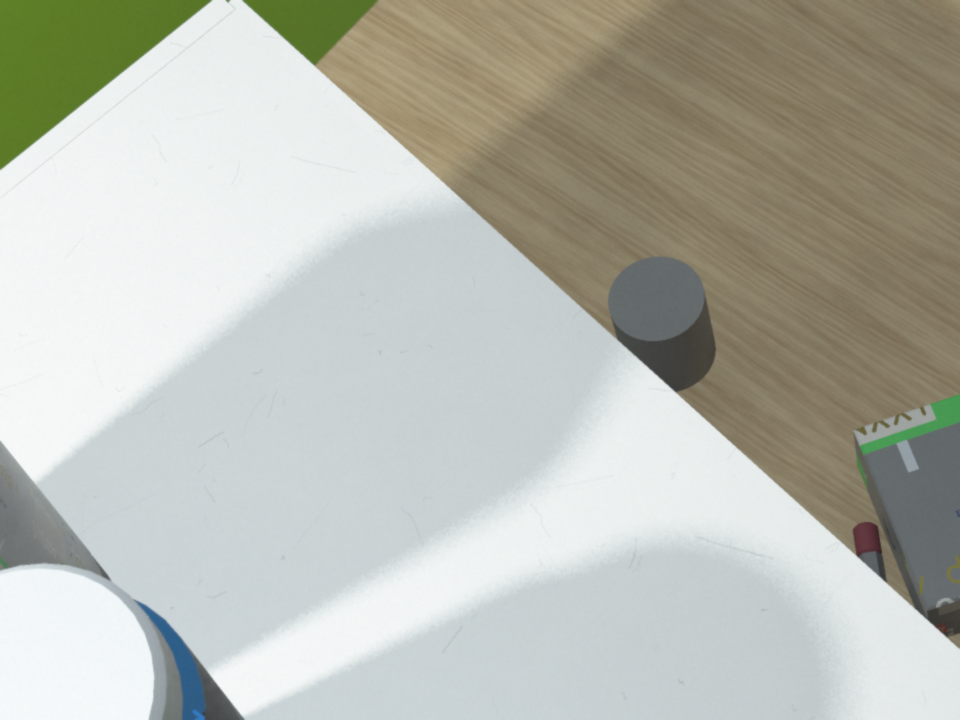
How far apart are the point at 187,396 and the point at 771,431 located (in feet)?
0.953

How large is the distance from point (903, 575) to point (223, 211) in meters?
0.292

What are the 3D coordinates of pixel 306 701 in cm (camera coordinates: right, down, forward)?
(-4.3, 8.5, 60.8)

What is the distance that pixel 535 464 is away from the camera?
62.7 cm

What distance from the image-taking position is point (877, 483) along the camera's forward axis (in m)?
0.830

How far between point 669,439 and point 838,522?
0.251 metres

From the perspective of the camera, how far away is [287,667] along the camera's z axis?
613mm

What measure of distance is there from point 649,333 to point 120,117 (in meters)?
0.236

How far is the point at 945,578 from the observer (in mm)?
809

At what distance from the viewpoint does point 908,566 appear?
81.6 centimetres

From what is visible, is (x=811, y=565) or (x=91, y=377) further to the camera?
(x=91, y=377)

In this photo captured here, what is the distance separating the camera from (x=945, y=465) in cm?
82.8

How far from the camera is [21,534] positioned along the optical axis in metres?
0.556

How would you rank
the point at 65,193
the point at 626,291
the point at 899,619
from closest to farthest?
the point at 899,619
the point at 65,193
the point at 626,291

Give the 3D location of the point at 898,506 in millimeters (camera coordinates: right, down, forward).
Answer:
(141, 49, 824)

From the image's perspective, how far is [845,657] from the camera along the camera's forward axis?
58.7cm

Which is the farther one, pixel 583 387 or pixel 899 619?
pixel 583 387

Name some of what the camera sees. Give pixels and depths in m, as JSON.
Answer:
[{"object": "cylinder", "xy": [664, 319], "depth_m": 0.865}]
